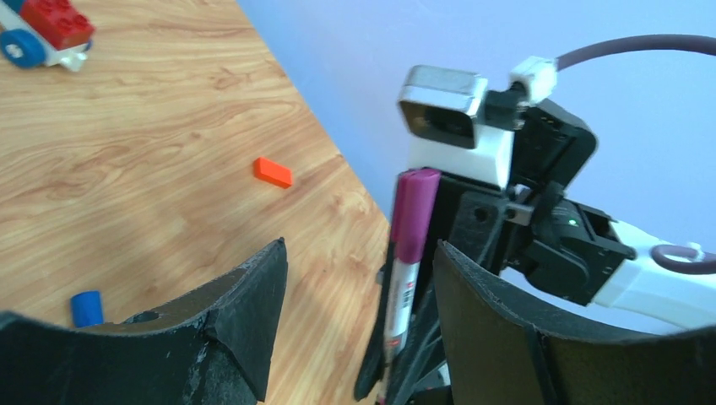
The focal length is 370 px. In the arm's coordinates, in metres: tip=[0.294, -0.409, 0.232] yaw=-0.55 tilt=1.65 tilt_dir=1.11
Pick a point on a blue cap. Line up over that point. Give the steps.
Blue cap: pixel (85, 303)
Going straight down, the gripper lands at: (128, 381)
Error right in the picture ≈ -0.050 m
Error up in the picture ≈ 0.032 m
Picture right, in the arm's axes = (cos(yaw), sin(yaw)) = (cos(-0.55), sin(-0.55)) = (0.853, -0.523)
Picture up, in the arm's axes = (-sin(yaw), cos(yaw)) = (0.523, 0.853)
Move = error right × picture right + error up × picture up = -0.050 × (0.853, -0.523) + 0.032 × (0.523, 0.853) = (-0.026, 0.053) m
Goal = tip + move = (0.294, -0.409) + (-0.026, 0.053) = (0.268, -0.356) m
Distance to move = √((-0.026)² + 0.053²) = 0.059 m
Already lined up (within 0.02 m)? 0.059 ≥ 0.02, so no
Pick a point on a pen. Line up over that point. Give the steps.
Pen: pixel (406, 270)
Going straight down, the gripper lands at: (128, 381)
Error right in the picture ≈ 0.043 m
Error up in the picture ≈ 0.016 m
Picture right, in the arm's axes = (cos(yaw), sin(yaw)) = (cos(-0.55), sin(-0.55)) = (0.853, -0.523)
Picture up, in the arm's axes = (-sin(yaw), cos(yaw)) = (0.523, 0.853)
Move = error right × picture right + error up × picture up = 0.043 × (0.853, -0.523) + 0.016 × (0.523, 0.853) = (0.045, -0.009) m
Goal = tip + move = (0.294, -0.409) + (0.045, -0.009) = (0.339, -0.418) m
Distance to move = √(0.045² + (-0.009)²) = 0.046 m
Already lined up (within 0.02 m)? 0.046 ≥ 0.02, so no
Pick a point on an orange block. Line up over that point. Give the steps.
Orange block: pixel (269, 172)
Going straight down, the gripper lands at: (128, 381)
Error right in the picture ≈ 0.046 m
Error up in the picture ≈ 0.257 m
Picture right, in the arm's axes = (cos(yaw), sin(yaw)) = (cos(-0.55), sin(-0.55)) = (0.853, -0.523)
Picture up, in the arm's axes = (-sin(yaw), cos(yaw)) = (0.523, 0.853)
Move = error right × picture right + error up × picture up = 0.046 × (0.853, -0.523) + 0.257 × (0.523, 0.853) = (0.174, 0.195) m
Goal = tip + move = (0.294, -0.409) + (0.174, 0.195) = (0.468, -0.214) m
Distance to move = √(0.174² + 0.195²) = 0.261 m
Already lined up (within 0.02 m)? 0.261 ≥ 0.02, so no
